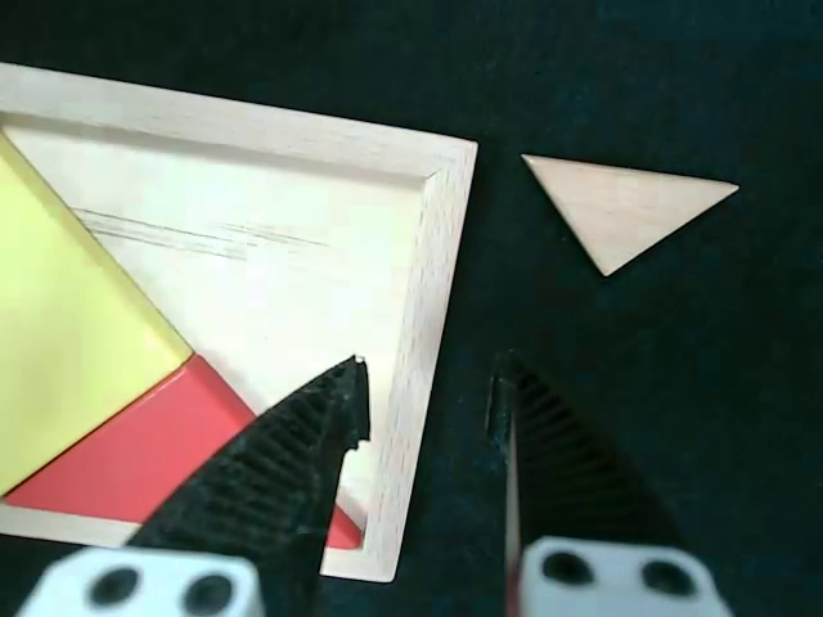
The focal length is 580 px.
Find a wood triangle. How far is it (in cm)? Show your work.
Location: (624, 207)
Edge pixels: (616, 271), (630, 169)
Apparent size = √((630 - 616)² + (271 - 169)²) = 103 px
Physical size ≈ 2.3 cm
Depth = focal length × physical size / apparent size = 580 × 2.3 / 103 = 13.0 cm
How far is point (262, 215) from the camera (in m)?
0.138
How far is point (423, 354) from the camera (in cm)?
14.7
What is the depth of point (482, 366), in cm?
15.1
